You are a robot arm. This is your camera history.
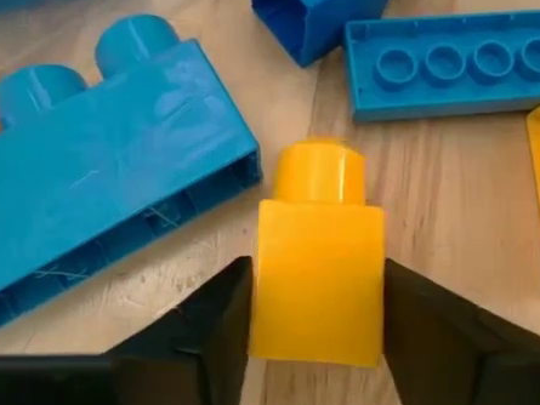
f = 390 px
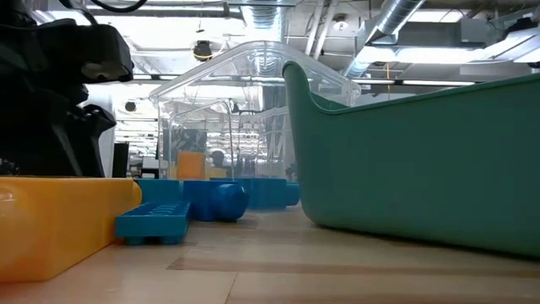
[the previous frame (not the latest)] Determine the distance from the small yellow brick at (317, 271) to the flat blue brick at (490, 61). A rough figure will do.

about 4 in

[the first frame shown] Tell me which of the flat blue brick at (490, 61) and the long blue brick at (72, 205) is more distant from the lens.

the flat blue brick

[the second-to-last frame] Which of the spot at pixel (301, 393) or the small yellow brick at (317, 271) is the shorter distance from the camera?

the small yellow brick at (317, 271)

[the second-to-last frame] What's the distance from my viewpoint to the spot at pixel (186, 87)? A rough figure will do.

about 4 in

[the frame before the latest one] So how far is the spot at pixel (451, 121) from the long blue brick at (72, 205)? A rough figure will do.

about 5 in

